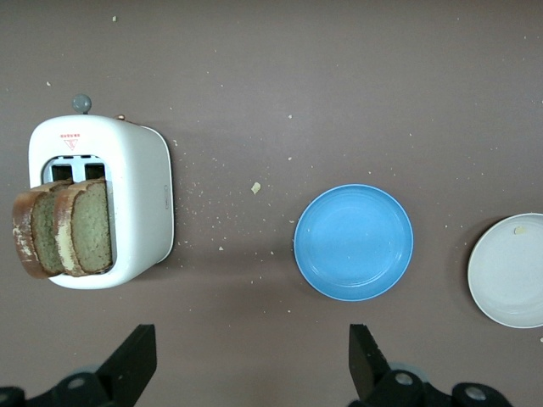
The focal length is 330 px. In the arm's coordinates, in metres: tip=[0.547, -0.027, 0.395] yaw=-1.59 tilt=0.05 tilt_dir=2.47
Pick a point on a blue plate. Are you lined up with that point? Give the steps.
Blue plate: pixel (353, 236)
Spot straight below the gripper: (275, 213)
Offset right in the image ≈ 0.133 m
Offset up in the image ≈ -0.042 m
Image right, in the arm's axes = (cos(yaw), sin(yaw)) = (cos(-1.59), sin(-1.59)) = (-0.019, -1.000)
Image up, in the arm's axes = (-sin(yaw), cos(yaw)) = (1.000, -0.019)
Move = offset right × image right + offset up × image up = 0.133 × (-0.019, -1.000) + (-0.042) × (1.000, -0.019) = (-0.045, -0.132) m
Target = tip + move = (0.547, -0.027) + (-0.045, -0.132) = (0.502, -0.159) m
Distance to move = √((-0.045)² + (-0.132)²) = 0.139 m
Lined up (within 0.02 m)? 0.139 ≥ 0.02, so no
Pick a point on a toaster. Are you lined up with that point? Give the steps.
Toaster: pixel (80, 147)
Spot straight below the gripper: (275, 213)
Offset right in the image ≈ -0.232 m
Offset up in the image ≈ 0.109 m
Image right, in the arm's axes = (cos(yaw), sin(yaw)) = (cos(-1.59), sin(-1.59)) = (-0.019, -1.000)
Image up, in the arm's axes = (-sin(yaw), cos(yaw)) = (1.000, -0.019)
Move = offset right × image right + offset up × image up = -0.232 × (-0.019, -1.000) + 0.109 × (1.000, -0.019) = (0.113, 0.230) m
Target = tip + move = (0.547, -0.027) + (0.113, 0.230) = (0.660, 0.203) m
Distance to move = √(0.113² + 0.230²) = 0.256 m
Lined up (within 0.02 m)? 0.256 ≥ 0.02, so no
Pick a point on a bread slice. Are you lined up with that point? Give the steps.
Bread slice: pixel (35, 203)
Spot straight below the gripper: (275, 213)
Offset right in the image ≈ -0.248 m
Offset up in the image ≈ 0.047 m
Image right, in the arm's axes = (cos(yaw), sin(yaw)) = (cos(-1.59), sin(-1.59)) = (-0.019, -1.000)
Image up, in the arm's axes = (-sin(yaw), cos(yaw)) = (1.000, -0.019)
Move = offset right × image right + offset up × image up = -0.248 × (-0.019, -1.000) + 0.047 × (1.000, -0.019) = (0.052, 0.247) m
Target = tip + move = (0.547, -0.027) + (0.052, 0.247) = (0.599, 0.220) m
Distance to move = √(0.052² + 0.247²) = 0.252 m
Lined up (within 0.02 m)? 0.252 ≥ 0.02, so no
